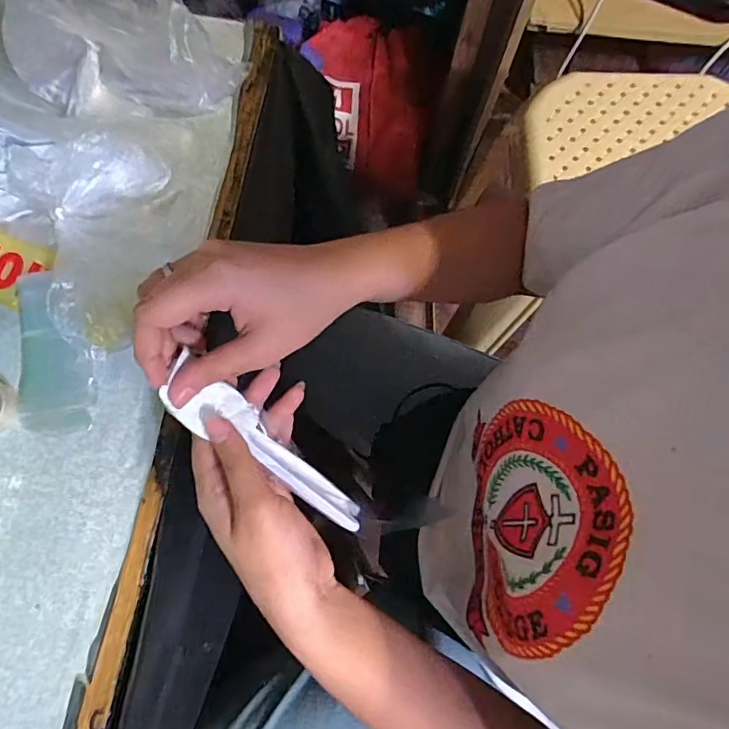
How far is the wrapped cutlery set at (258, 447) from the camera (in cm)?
32.9
